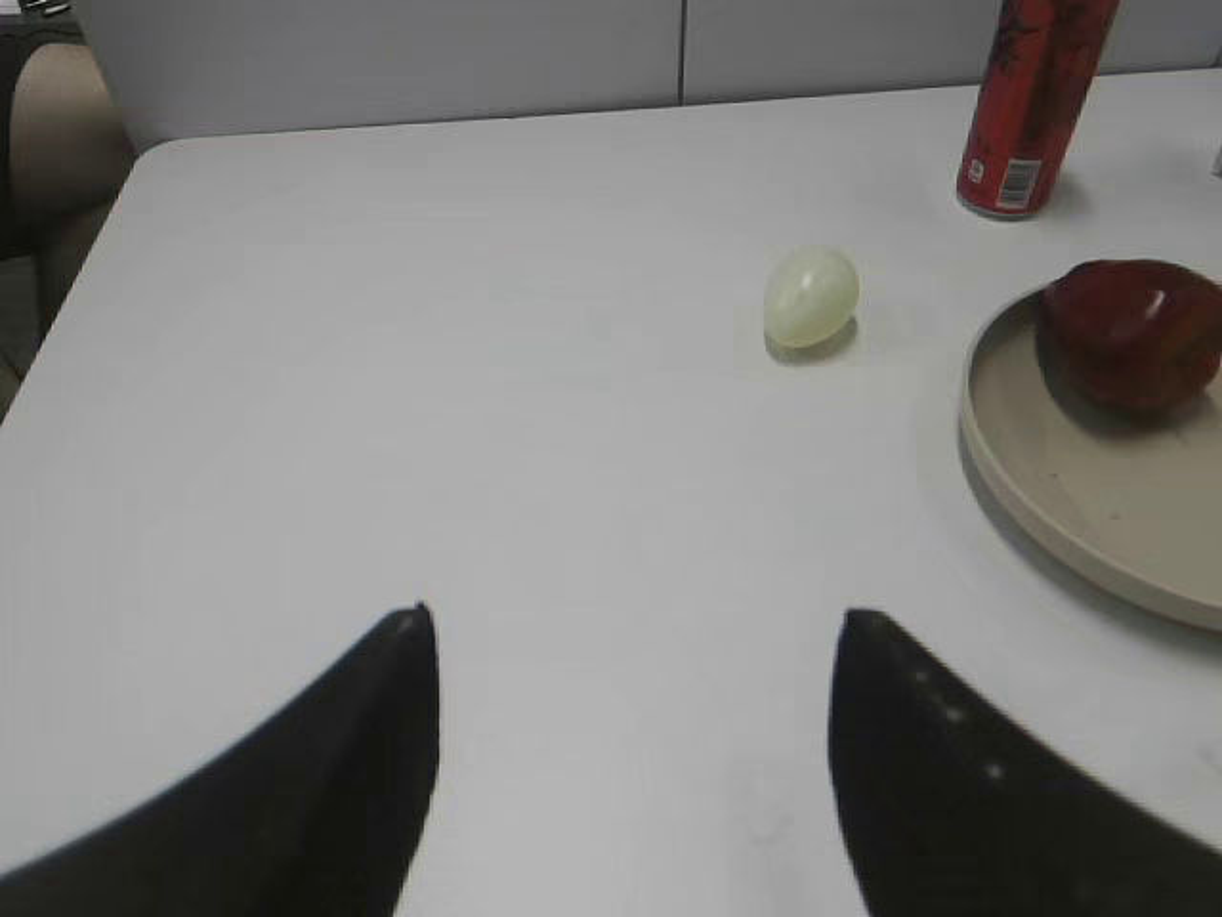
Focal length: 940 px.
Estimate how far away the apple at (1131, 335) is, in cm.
40.0
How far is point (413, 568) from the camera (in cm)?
39.2
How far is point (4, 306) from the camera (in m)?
0.95
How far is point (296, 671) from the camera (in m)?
0.36
